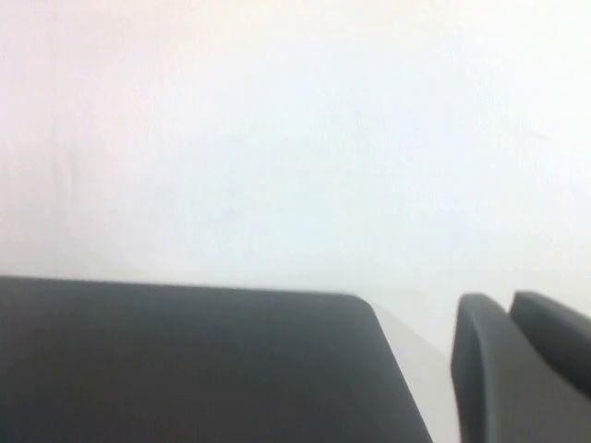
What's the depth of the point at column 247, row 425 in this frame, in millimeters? approximately 472 mm
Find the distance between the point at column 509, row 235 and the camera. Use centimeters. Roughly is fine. approximately 62 cm
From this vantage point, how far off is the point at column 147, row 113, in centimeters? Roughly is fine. approximately 55 cm
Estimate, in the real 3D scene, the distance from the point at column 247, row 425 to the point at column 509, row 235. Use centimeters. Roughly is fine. approximately 35 cm
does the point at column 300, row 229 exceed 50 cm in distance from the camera yep
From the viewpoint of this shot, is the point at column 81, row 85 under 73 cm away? yep
